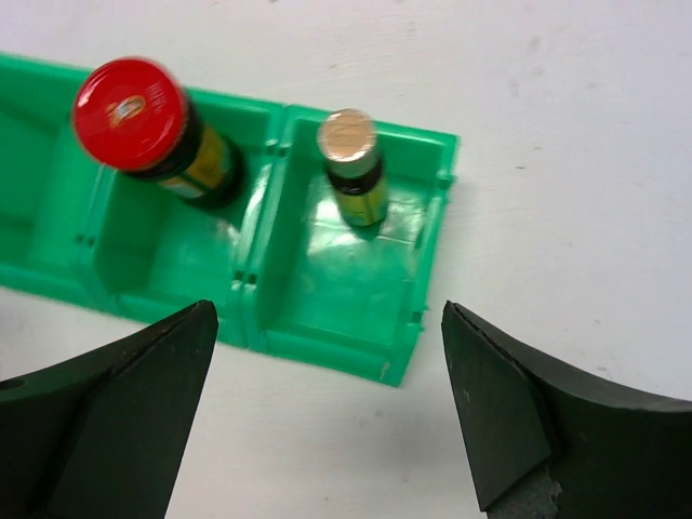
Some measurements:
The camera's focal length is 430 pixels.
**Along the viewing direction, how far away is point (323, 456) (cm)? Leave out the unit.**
34.7

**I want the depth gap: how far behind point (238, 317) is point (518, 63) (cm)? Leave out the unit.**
6.2

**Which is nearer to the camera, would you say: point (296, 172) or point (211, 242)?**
point (296, 172)

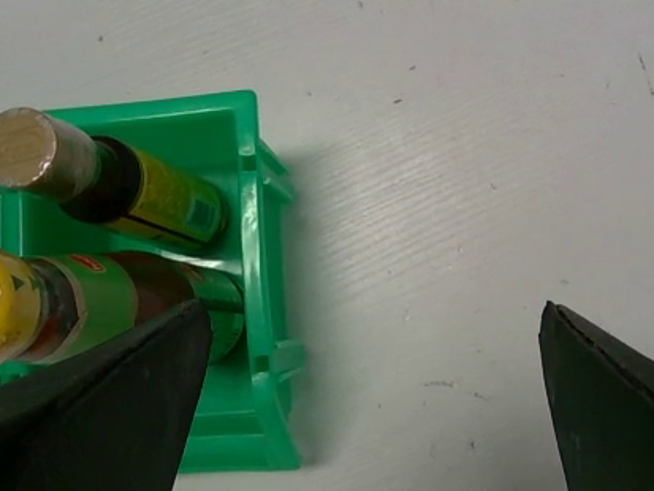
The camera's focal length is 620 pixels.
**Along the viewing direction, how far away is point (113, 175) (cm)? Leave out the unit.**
24.9

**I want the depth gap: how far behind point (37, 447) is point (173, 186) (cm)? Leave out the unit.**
21.0

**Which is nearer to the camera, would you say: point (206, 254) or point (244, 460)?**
point (244, 460)

